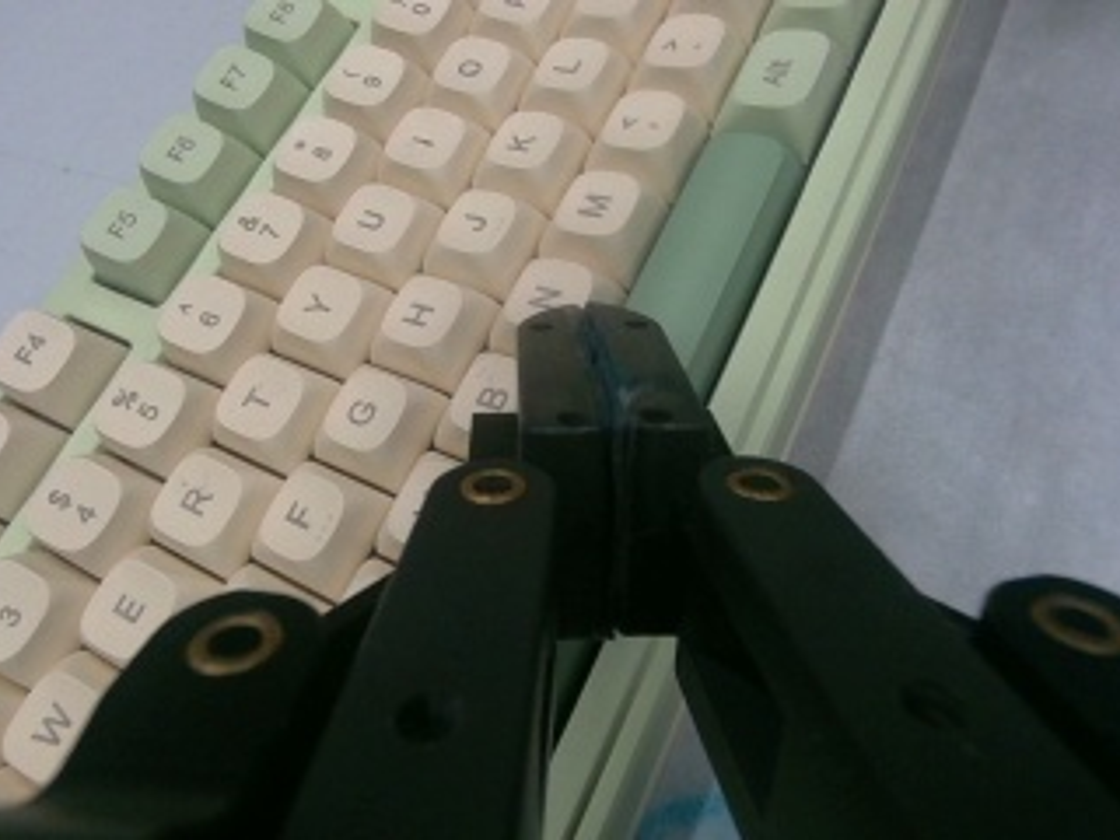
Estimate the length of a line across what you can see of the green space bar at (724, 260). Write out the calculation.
Actual size ≈ 1.7 cm
Edges: (664, 232), (758, 277)
Size in the image = √((758 - 664)² + (277 - 232)²) = 104 px
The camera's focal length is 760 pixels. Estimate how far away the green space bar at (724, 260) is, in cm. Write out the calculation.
Depth = focal length · actual size / size in the image = 760 · 1.7 / 104 = 12.4 cm
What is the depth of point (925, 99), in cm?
14.3
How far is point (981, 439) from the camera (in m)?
0.123
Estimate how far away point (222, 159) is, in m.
0.147
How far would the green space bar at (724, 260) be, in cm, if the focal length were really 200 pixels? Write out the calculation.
Depth = focal length · actual size / size in the image = 200 · 1.7 / 104 = 3.3 cm
